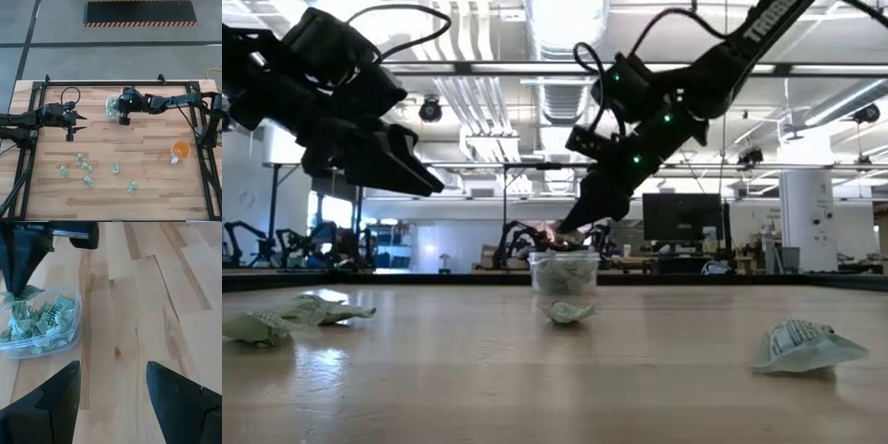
Q: Relative to my fingertips, how far to the side is the packet at (32, 291)? Give it in meters. Return JSON. Positive means right.
A: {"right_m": -0.092}
Q: if the hand moves 0.07 m straight ahead, does it still fall short of the packet at (32, 291)
Return JSON.
A: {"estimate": true}
Q: To have my jaws aim straight at the packet at (32, 291), which way in my camera view: up or down? Return JSON.
A: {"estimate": "up"}
